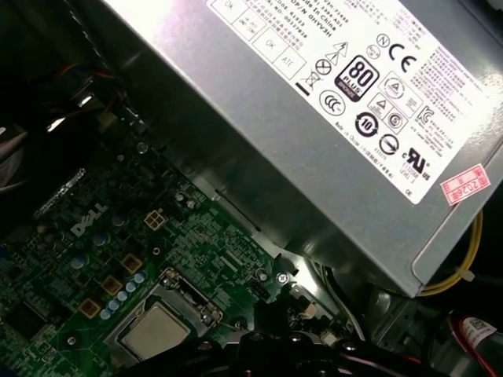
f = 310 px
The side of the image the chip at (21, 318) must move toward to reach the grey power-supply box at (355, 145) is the right.
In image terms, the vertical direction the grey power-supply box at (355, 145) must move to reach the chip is down.
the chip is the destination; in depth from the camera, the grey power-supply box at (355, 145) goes farther
